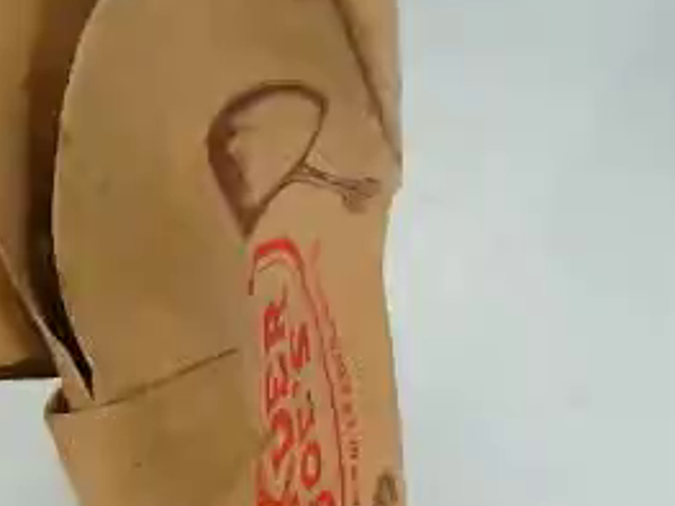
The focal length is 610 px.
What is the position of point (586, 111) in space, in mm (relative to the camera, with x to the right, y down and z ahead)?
(383, -207, 1115)

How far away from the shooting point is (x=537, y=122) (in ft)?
3.632

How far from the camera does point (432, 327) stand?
1.088m

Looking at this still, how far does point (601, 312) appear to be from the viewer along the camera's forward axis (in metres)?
1.117

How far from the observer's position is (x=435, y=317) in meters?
1.089

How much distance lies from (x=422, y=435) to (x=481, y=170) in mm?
450

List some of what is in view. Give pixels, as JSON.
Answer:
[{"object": "bag", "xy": [234, 250]}]

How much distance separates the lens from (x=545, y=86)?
110.9cm

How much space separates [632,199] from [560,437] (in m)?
0.410

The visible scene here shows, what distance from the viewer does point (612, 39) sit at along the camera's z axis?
1.120m

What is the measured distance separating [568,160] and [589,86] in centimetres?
11.3

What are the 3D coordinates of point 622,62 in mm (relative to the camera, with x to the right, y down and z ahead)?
(432, -278, 1122)

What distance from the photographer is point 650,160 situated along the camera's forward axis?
1126mm

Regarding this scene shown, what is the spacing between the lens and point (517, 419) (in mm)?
1101
